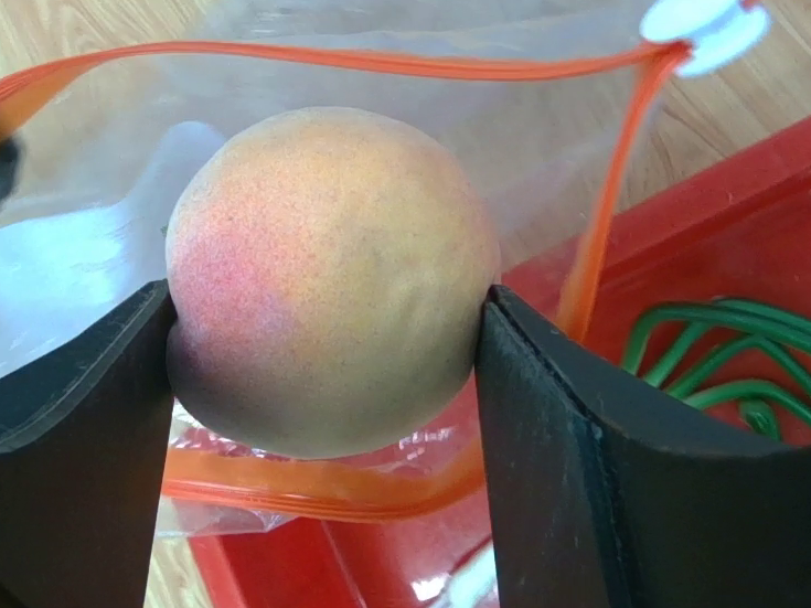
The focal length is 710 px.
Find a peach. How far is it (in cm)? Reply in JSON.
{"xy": [328, 266], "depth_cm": 11.7}
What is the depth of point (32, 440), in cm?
7.7
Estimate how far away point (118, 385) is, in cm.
10.8
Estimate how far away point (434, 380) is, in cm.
12.6
